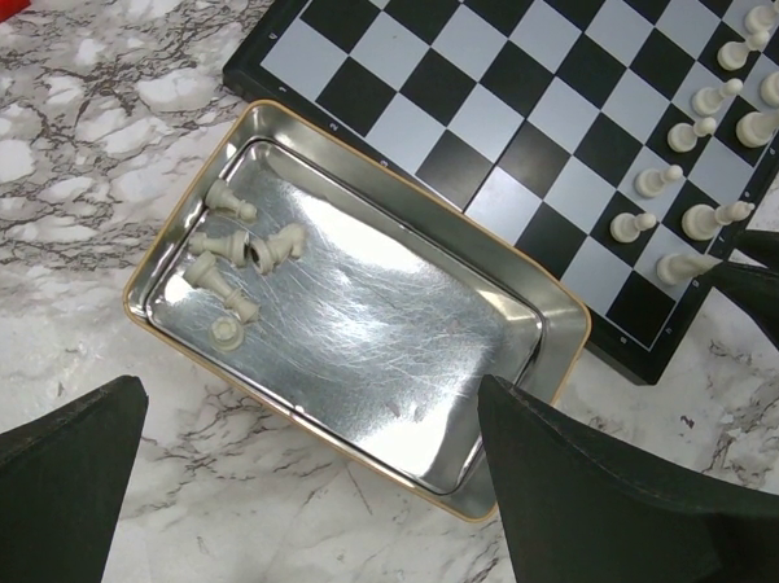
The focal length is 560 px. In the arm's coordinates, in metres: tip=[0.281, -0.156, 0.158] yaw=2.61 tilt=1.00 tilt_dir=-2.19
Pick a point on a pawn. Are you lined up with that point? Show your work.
Pawn: at (653, 180)
Where the gripper would land if it went straight down: (282, 387)
Gap right in the picture ≈ 0.196 m
Gap up in the picture ≈ 0.108 m
Picture right, in the arm's axes = (cos(yaw), sin(yaw)) = (cos(2.61), sin(2.61)) = (-0.862, 0.507)
Picture up, in the arm's axes = (-sin(yaw), cos(yaw)) = (-0.507, -0.862)
Move = gap right · picture right + gap up · picture up = 0.196 · (-0.862, 0.507) + 0.108 · (-0.507, -0.862) = (-0.224, 0.006) m
New position = tip + move = (0.281, -0.156) + (-0.224, 0.006) = (0.057, -0.150) m
Length of the move = √((-0.224)² + 0.006²) = 0.224 m
Lined up (within 0.02 m)? 0.224 ≥ 0.02, so no
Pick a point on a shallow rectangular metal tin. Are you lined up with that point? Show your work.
Shallow rectangular metal tin: at (410, 310)
Where the gripper would land if it went straight down: (282, 387)
Gap right in the picture ≈ 0.067 m
Gap up in the picture ≈ 0.040 m
Picture right, in the arm's axes = (cos(yaw), sin(yaw)) = (cos(2.61), sin(2.61)) = (-0.862, 0.507)
Picture up, in the arm's axes = (-sin(yaw), cos(yaw)) = (-0.507, -0.862)
Move = gap right · picture right + gap up · picture up = 0.067 · (-0.862, 0.507) + 0.040 · (-0.507, -0.862) = (-0.078, -0.001) m
New position = tip + move = (0.281, -0.156) + (-0.078, -0.001) = (0.203, -0.157) m
Length of the move = √((-0.078)² + (-0.001)²) = 0.078 m
Lined up (within 0.02 m)? 0.078 ≥ 0.02, so no
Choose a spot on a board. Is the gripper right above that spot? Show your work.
Board: at (512, 97)
Where the gripper would land if it went straight down: (282, 387)
Gap right in the picture ≈ 0.121 m
Gap up in the picture ≈ 0.153 m
Picture right, in the arm's axes = (cos(yaw), sin(yaw)) = (cos(2.61), sin(2.61)) = (-0.862, 0.507)
Picture up, in the arm's axes = (-sin(yaw), cos(yaw)) = (-0.507, -0.862)
Move = gap right · picture right + gap up · picture up = 0.121 · (-0.862, 0.507) + 0.153 · (-0.507, -0.862) = (-0.182, -0.071) m
New position = tip + move = (0.281, -0.156) + (-0.182, -0.071) = (0.099, -0.227) m
Length of the move = √((-0.182)² + (-0.071)²) = 0.195 m
Lined up (within 0.02 m)? 0.195 ≥ 0.02, so no
